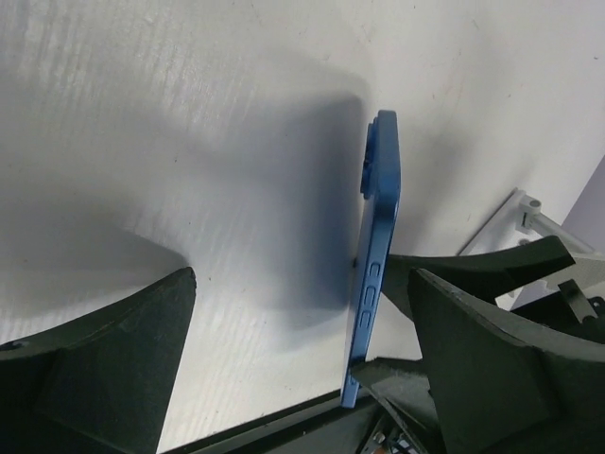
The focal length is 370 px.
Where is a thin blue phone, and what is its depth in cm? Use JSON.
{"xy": [366, 288], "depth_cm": 13.2}
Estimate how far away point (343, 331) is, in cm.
26.3
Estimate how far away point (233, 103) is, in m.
0.13
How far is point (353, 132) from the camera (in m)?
0.17
